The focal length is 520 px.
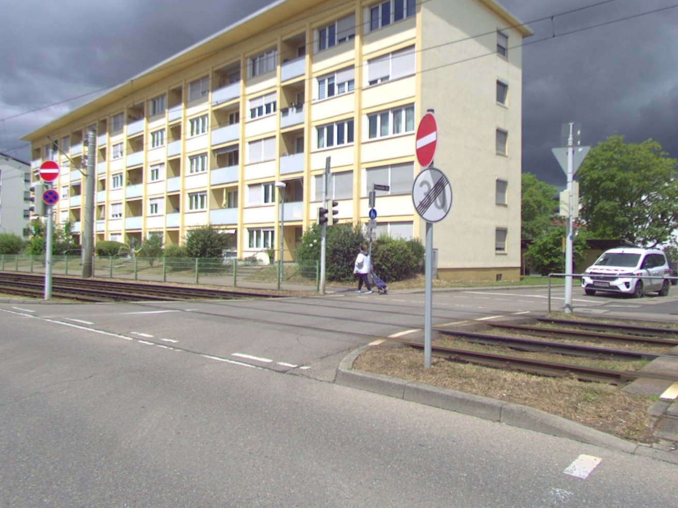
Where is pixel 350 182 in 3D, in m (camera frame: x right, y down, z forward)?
(0.60, -3.54, 26.02)

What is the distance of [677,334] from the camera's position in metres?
9.41

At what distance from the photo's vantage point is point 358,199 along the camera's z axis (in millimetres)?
25264

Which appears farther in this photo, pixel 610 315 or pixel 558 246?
pixel 558 246

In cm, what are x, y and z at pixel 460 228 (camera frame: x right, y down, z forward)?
(590, -119, 2489)

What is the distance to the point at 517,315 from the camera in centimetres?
1152

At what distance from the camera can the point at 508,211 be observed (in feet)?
93.0

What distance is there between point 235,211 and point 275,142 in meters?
5.43

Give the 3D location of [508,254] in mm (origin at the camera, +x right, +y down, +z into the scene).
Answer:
(9332, 19, 28317)

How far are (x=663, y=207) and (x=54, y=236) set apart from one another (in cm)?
5668

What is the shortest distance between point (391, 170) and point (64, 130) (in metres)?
46.2

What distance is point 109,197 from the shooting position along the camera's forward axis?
47.5m

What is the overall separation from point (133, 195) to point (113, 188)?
5945 millimetres

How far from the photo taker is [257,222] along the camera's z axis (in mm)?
31346

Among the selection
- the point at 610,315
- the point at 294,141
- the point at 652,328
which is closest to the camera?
the point at 652,328

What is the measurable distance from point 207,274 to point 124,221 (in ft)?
69.0

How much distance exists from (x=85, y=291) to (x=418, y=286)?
13238 millimetres

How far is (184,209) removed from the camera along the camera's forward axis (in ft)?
124

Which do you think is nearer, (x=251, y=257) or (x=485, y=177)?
(x=485, y=177)

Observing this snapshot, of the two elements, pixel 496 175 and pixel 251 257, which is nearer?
pixel 496 175

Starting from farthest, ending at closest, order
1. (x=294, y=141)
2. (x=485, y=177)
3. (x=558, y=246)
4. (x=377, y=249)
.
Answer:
(x=558, y=246) → (x=294, y=141) → (x=485, y=177) → (x=377, y=249)

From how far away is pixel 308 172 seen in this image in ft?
91.7

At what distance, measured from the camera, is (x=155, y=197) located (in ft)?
135
